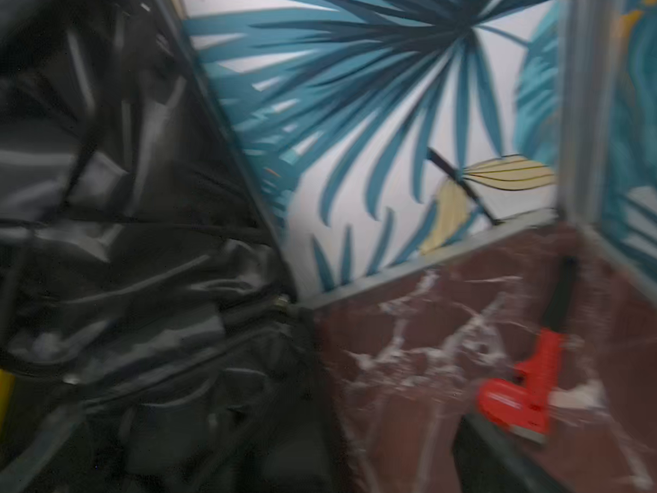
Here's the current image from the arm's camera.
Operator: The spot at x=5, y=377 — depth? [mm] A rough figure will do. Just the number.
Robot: 463
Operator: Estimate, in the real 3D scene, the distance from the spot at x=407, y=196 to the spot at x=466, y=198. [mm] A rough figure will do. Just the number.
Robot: 86
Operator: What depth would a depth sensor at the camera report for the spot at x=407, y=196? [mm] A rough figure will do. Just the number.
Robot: 529
